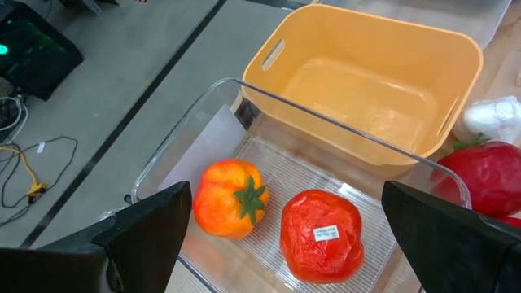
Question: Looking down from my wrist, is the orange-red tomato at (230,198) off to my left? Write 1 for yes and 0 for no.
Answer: 1

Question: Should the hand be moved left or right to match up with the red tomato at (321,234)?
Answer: Right

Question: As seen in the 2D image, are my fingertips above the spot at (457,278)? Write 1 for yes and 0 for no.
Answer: 1

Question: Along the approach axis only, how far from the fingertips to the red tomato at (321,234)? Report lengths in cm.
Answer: 8.2cm

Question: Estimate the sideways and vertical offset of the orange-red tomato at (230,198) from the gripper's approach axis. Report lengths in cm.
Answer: Left: 4.1cm, down: 7.2cm

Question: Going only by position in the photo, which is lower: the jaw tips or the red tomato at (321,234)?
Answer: The red tomato at (321,234)

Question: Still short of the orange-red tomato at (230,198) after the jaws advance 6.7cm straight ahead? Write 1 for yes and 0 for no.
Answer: 1

